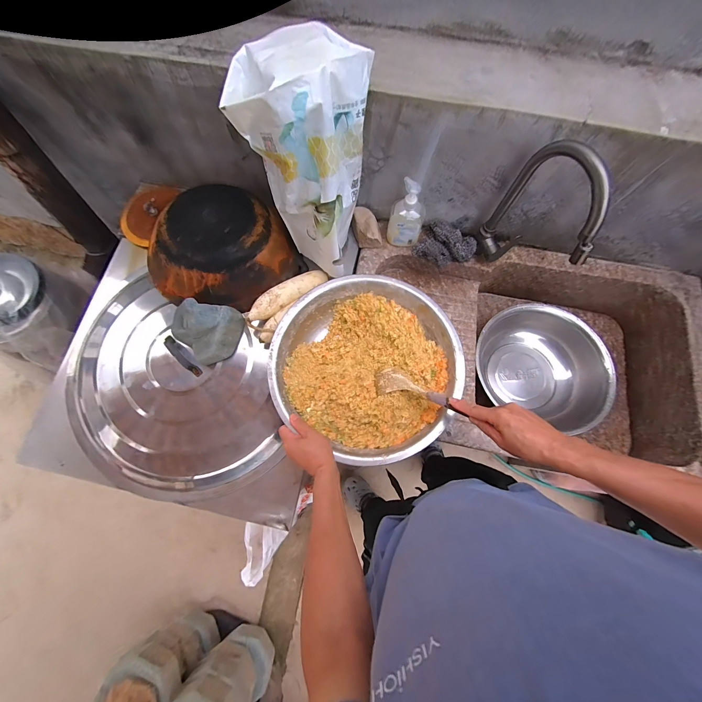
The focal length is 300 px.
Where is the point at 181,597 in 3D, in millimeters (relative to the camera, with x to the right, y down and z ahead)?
(-629, 912, 1098)

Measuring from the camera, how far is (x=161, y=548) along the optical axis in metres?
1.146

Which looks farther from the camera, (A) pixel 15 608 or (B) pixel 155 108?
(A) pixel 15 608

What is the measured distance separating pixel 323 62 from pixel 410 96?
19.4 cm

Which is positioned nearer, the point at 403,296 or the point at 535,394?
the point at 403,296

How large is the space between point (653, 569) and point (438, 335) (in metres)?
0.466

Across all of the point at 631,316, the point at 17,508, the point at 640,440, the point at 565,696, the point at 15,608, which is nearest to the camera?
the point at 565,696

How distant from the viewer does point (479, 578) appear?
0.256 m

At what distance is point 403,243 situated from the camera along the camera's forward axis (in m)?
0.767

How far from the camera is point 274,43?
38.8 centimetres

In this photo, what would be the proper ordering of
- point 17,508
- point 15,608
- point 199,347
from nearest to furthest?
point 199,347
point 15,608
point 17,508

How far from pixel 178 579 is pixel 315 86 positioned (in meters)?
1.528

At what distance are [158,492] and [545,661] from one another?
0.713 metres

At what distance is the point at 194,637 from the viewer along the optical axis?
3.097 feet

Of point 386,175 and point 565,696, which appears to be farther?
point 386,175

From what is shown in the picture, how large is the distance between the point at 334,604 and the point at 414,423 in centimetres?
31.7

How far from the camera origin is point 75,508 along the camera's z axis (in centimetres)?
117.9

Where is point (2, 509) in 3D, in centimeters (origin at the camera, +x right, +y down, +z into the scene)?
(-131.8, 60.0, 112.3)

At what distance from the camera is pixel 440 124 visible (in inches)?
21.19

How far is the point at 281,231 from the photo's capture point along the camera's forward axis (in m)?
0.695

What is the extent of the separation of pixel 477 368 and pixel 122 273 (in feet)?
3.080

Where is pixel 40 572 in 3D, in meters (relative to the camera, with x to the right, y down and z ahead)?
(-1.134, 0.807, 1.082)

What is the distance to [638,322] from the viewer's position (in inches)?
33.07
